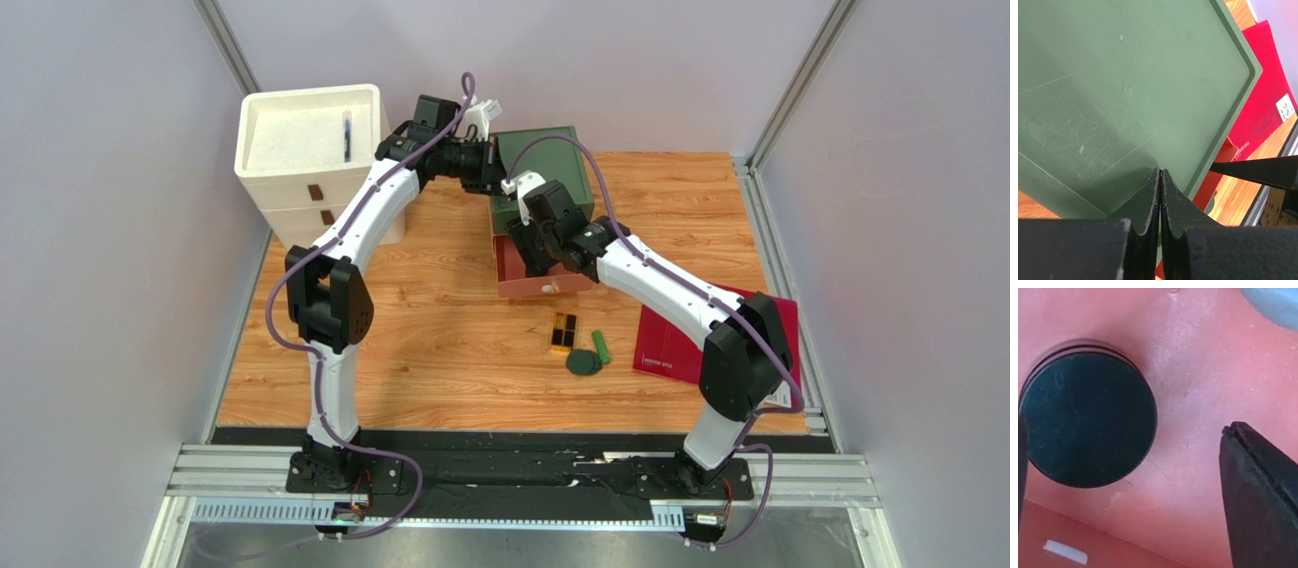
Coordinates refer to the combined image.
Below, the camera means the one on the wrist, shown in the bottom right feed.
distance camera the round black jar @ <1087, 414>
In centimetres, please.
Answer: 20.2 cm.
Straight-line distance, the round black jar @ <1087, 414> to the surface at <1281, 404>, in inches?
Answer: 4.0 in.
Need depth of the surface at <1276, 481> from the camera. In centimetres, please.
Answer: 10.1 cm.
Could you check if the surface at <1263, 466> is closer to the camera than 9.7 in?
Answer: Yes.
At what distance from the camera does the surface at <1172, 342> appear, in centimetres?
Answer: 25.5 cm.
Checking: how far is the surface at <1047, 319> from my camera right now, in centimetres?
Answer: 24.6 cm.
